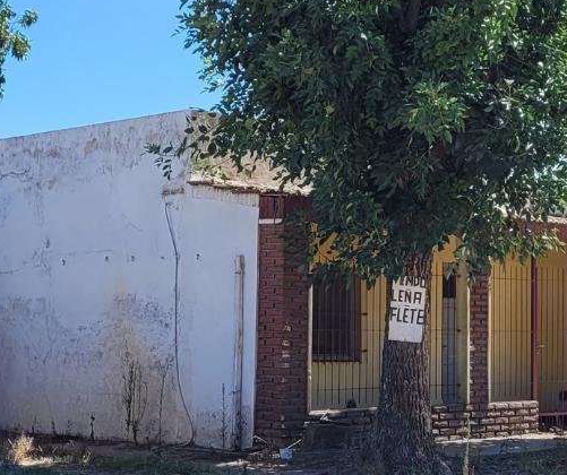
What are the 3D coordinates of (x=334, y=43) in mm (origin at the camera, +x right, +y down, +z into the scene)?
(441, -1678, 9991)

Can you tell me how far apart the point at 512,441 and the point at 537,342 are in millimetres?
2160

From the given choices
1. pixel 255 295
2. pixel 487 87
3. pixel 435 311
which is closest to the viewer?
pixel 487 87

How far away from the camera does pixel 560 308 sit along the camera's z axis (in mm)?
18036

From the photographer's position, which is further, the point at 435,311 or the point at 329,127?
the point at 435,311

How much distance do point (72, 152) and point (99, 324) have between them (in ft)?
7.71

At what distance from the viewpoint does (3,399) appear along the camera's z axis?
1636 cm

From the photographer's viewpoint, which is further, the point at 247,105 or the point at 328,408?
the point at 328,408

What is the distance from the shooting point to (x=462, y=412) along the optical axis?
15.5m

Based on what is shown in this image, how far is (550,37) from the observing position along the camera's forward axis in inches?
405

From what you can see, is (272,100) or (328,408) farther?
(328,408)

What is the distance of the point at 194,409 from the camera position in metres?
13.9

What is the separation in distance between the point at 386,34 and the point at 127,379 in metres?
6.10

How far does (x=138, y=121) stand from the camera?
14.7m

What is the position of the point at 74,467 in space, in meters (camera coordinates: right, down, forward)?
(-2.18, 2.40, 12.17)

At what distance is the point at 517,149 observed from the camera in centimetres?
1009

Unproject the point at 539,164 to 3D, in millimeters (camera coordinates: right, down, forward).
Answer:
(2314, -660, 10407)

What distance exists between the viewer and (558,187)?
10690 millimetres

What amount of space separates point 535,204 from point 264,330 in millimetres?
3926

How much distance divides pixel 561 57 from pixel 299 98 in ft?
7.80

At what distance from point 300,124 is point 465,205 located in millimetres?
1691

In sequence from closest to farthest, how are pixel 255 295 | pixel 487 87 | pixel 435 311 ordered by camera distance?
pixel 487 87, pixel 255 295, pixel 435 311

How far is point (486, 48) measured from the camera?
973 cm
